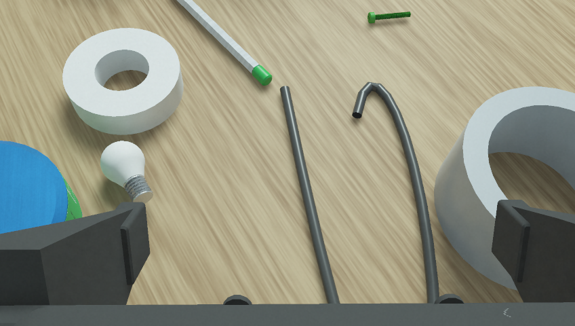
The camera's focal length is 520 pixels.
Let me know the depth of the pencil at 228,42.
[A] 33.9 cm
[B] 51.4 cm
[C] 78.0 cm
Answer: [A]
Let me know the depth of the bolt at 382,16.
[A] 22.9 cm
[B] 36.4 cm
[C] 14.4 cm
[D] 9.0 cm
Answer: [B]
Let me know the depth of the bulb at 127,170.
[A] 27.4 cm
[B] 15.6 cm
Answer: [A]
Let me know the depth of pixel 489,64.
[A] 71.3 cm
[B] 35.4 cm
Answer: [B]
Let me know the depth of pixel 348,165.
[A] 19.7 cm
[B] 12.7 cm
[C] 30.6 cm
Answer: [C]
Let me know the depth of pixel 141,78.
[A] 100.6 cm
[B] 57.6 cm
[C] 33.0 cm
Answer: [C]
